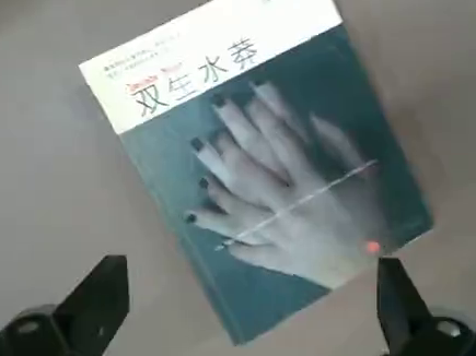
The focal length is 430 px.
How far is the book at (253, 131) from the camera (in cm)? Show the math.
Real size ≈ 21.0 cm
Opposite edges: (194, 10), (330, 290)
Size in pixels = √((330 - 194)² + (290 - 10)²) = 311 px
Depth = focal length · real size / size in pixels = 430 · 21.0 / 311 = 29.0 cm
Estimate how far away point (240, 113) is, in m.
0.282
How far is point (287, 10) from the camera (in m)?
0.279
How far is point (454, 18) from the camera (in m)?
0.299
